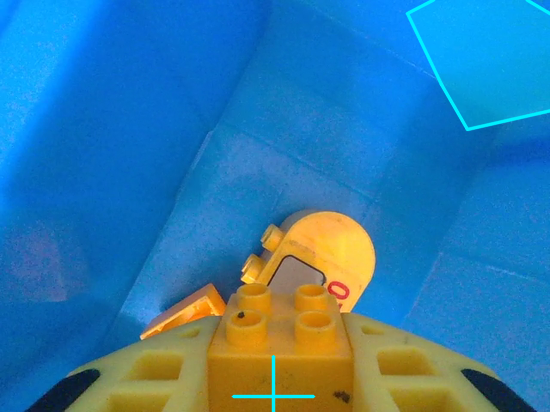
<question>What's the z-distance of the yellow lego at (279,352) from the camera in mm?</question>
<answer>about 69 mm</answer>
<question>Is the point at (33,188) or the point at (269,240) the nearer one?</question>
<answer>the point at (33,188)</answer>
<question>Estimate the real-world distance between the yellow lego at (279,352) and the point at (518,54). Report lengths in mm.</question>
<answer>about 149 mm</answer>
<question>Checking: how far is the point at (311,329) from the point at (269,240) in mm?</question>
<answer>about 65 mm</answer>
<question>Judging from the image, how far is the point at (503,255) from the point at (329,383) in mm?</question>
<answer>about 102 mm</answer>
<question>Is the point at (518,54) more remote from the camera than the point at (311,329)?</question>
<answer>yes</answer>
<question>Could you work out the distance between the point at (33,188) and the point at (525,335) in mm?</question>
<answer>about 140 mm</answer>
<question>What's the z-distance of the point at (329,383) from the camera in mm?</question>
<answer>about 68 mm</answer>
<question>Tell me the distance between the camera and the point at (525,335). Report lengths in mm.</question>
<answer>about 108 mm</answer>
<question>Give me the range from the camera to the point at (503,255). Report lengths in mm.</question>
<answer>about 131 mm</answer>
